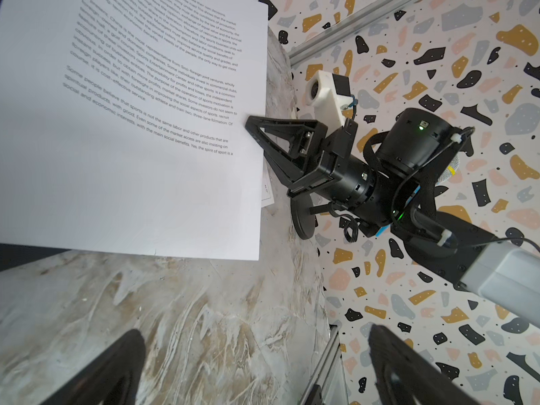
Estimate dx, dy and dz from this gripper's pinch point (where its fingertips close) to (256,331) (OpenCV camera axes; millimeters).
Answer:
(-12, 105, 201)

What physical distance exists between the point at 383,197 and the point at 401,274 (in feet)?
1.277

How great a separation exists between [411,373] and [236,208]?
0.575ft

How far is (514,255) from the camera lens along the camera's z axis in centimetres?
21.9

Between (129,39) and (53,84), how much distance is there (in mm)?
79

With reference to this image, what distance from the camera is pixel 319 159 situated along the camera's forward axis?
8.55 inches

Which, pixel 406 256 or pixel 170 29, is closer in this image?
pixel 170 29

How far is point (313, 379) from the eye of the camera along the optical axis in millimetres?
419

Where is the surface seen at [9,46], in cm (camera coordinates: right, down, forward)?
(-15.1, -8.5, 12.7)

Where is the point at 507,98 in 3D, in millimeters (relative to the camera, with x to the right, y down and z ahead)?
(486, -199, 507)

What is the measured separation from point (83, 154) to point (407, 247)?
303 mm

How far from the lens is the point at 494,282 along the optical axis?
224 mm

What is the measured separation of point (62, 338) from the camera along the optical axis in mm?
124

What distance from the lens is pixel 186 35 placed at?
0.218 m

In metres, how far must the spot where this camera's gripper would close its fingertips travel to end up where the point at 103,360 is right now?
0.054

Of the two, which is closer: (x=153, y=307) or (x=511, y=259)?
(x=153, y=307)

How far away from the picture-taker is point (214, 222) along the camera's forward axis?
20.5 cm

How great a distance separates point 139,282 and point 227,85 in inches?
7.68

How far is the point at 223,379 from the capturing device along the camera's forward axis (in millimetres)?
227

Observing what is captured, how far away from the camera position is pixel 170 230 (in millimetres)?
183

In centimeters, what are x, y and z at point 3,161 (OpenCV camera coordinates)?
(-14.5, -2.1, 11.5)

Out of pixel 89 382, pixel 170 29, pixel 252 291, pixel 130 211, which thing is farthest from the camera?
pixel 252 291

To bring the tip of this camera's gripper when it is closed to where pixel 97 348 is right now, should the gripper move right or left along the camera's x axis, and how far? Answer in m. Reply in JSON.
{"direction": "left", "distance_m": 0.107}

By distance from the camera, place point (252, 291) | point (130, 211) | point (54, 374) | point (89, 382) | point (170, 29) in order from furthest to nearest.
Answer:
point (252, 291) > point (170, 29) > point (130, 211) > point (54, 374) > point (89, 382)

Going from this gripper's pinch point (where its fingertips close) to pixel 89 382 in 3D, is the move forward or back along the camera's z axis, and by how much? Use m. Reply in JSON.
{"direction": "back", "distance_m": 0.031}

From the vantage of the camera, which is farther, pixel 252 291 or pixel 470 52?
pixel 470 52

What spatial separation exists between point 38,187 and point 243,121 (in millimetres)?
174
